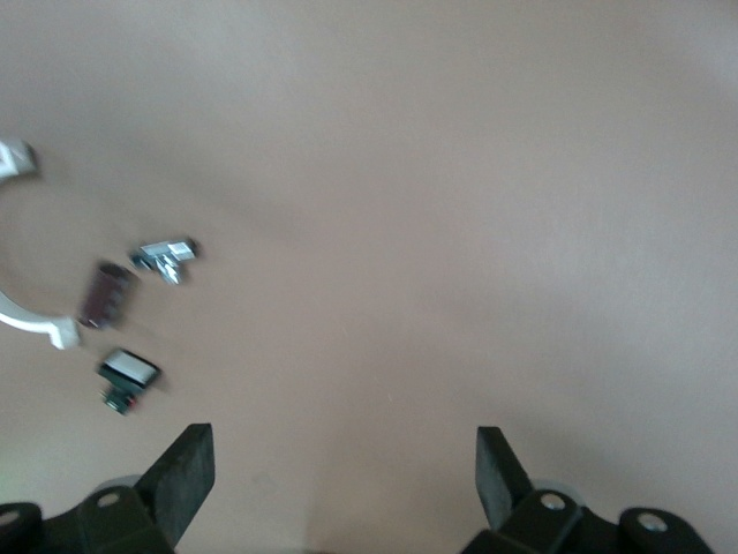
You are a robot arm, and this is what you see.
depth at the spot at 616,534 ... 100 mm.
nearer to lens (the spot at 115,80 / the spot at 221,373) ... The spot at 115,80.
the spot at 497,100 to the spot at 250,166 straight line ... 231 mm.
viewer distance to the spot at 497,100 ... 393 mm.
depth of the spot at 148,264 ... 420 mm.
the spot at 560,269 depth estimate ... 427 mm.
the spot at 250,166 camera distance ... 414 mm.
